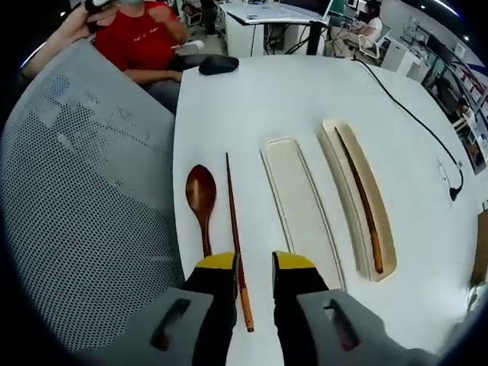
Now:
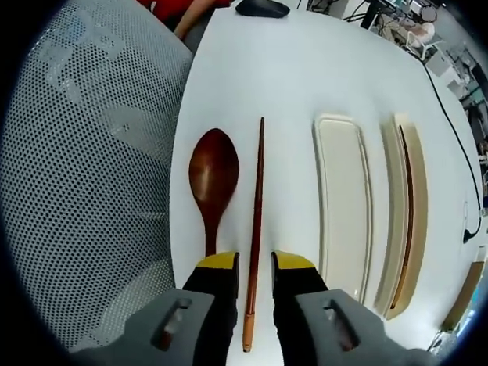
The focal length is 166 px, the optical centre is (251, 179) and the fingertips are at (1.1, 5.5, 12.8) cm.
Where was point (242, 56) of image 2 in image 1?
[208, 111]
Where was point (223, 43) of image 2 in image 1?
[193, 103]
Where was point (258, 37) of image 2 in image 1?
[217, 91]
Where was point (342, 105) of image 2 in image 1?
[284, 127]
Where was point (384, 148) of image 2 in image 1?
[322, 150]
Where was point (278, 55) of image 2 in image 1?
[232, 104]
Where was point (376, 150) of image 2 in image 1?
[314, 154]
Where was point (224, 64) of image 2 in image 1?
[197, 120]
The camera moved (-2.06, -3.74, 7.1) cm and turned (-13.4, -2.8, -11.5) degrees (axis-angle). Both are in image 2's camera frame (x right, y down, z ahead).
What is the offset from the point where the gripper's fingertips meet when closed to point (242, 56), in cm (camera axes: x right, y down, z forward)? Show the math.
Match in image 1: (208, 111)
Lens distortion: too large to triangulate
Depth ≈ 16.5 cm
Right of the camera ≈ -1.2 cm
Down from the camera ≈ -15.3 cm
Offset = (right, down, depth) - fingertips = (-1.2, -15.3, 16.5) - (1.1, 5.5, 12.8) = (-2.3, -20.8, 3.7) cm
Is that point where the fingertips would close? no
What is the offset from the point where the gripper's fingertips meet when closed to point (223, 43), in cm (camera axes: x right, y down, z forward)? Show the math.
Match in image 1: (193, 103)
Lens distortion: too large to triangulate
Depth ≈ 17.2 cm
Right of the camera ≈ -4.0 cm
Down from the camera ≈ -19.2 cm
Offset = (right, down, depth) - fingertips = (-4.0, -19.2, 17.2) - (1.1, 5.5, 12.8) = (-5.1, -24.7, 4.4) cm
Is that point where the fingertips would close? no
